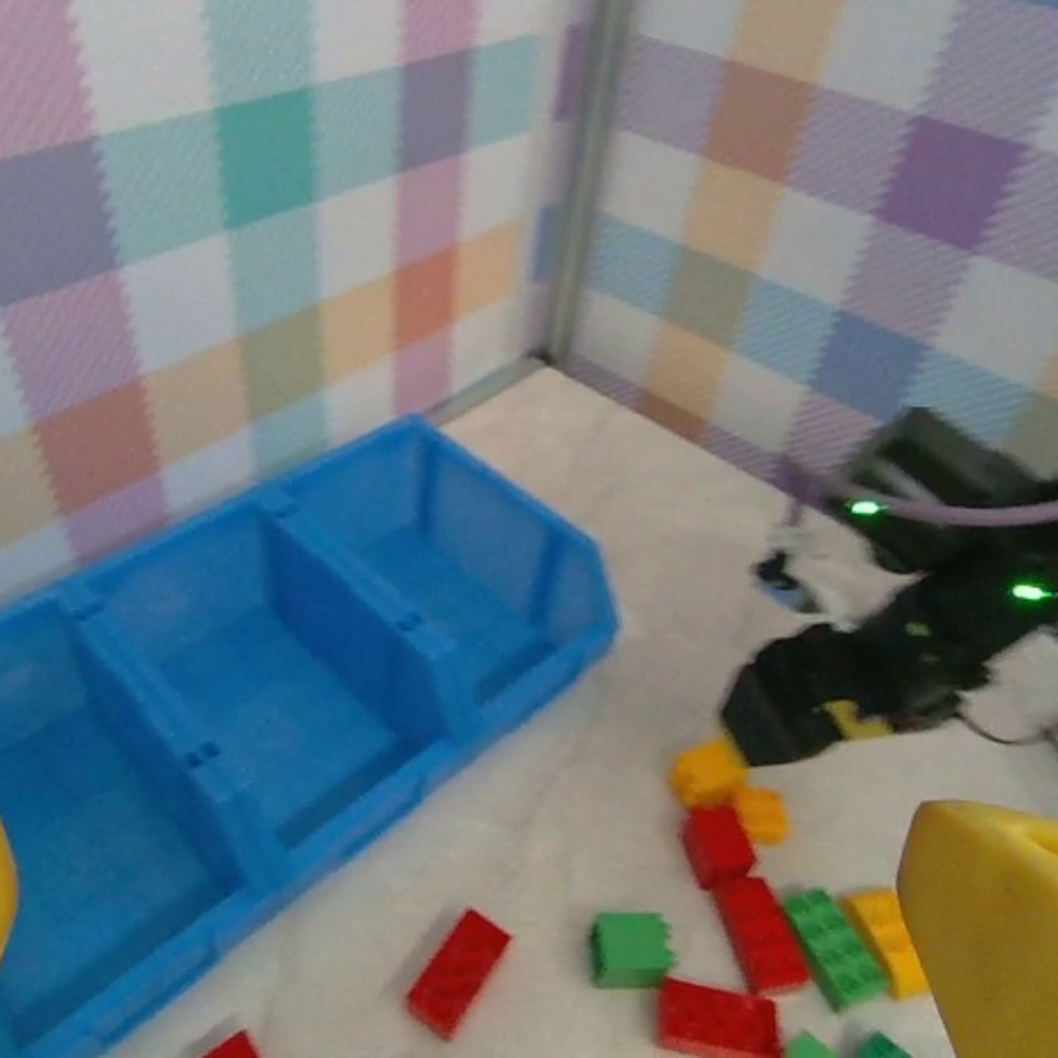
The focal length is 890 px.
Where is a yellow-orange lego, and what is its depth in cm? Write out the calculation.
Location: (708, 774)
Endpoints: (696, 749), (719, 801)
Size in pixels = √((719 − 696)² + (801 − 749)²) = 57 px
Real size ≈ 3.6 cm
Depth = focal length × real size / size in pixels = 890 × 3.6 / 57 = 56.2 cm
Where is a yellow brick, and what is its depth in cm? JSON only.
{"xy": [873, 909], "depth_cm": 54.5}
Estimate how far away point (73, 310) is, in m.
0.591
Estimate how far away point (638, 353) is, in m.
1.006
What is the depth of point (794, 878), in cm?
57.7
